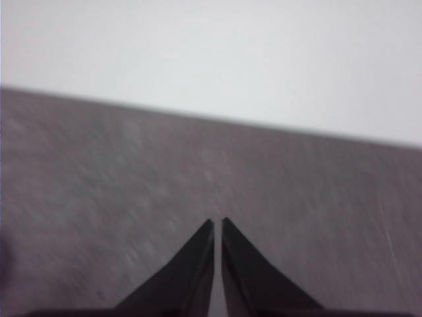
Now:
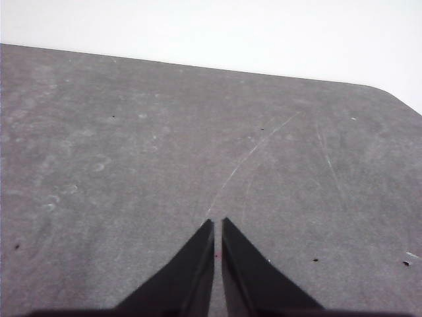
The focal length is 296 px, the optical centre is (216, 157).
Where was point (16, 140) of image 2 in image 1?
[108, 196]
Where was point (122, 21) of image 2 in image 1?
[199, 83]
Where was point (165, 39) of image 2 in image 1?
[235, 99]
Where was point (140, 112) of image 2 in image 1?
[207, 172]
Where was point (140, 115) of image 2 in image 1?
[207, 175]
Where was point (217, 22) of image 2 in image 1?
[285, 86]
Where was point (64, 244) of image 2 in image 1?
hidden
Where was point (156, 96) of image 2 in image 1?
[223, 154]
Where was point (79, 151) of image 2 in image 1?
[155, 210]
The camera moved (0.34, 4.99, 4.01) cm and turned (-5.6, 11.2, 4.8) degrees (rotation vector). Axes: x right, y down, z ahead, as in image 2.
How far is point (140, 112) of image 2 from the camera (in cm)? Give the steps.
Same point in image 1: (207, 172)
Lens distortion: small
With the camera's turn undone = (207, 172) rotated by (5.6, -11.2, -4.8) degrees = (148, 146)
Shift in y = 146 - 112 = 34 px
Pixels from centre = 146 - 157 = -11 px
Depth = (focal length · move down - pixels from centre · move ahead) / shift = (296 · 4.99 - (-11) · 4.01) / 34 = (1477.04 - (-44.11)) / 34 = 1521.15 / 34 = 44.7 cm
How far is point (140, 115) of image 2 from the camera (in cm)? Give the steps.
Same point in image 1: (207, 175)
Lens distortion: small
With the camera's turn undone = (207, 175) rotated by (5.6, -11.2, -4.8) degrees = (148, 149)
Shift in y = 149 - 115 = 34 px
Pixels from centre = 149 - 157 = -8 px
Depth = (focal length · move down - pixels from centre · move ahead) / shift = (296 · 4.99 - (-8) · 4.01) / 34 = (1477.04 - (-32.08)) / 34 = 1509.12 / 34 = 44.4 cm
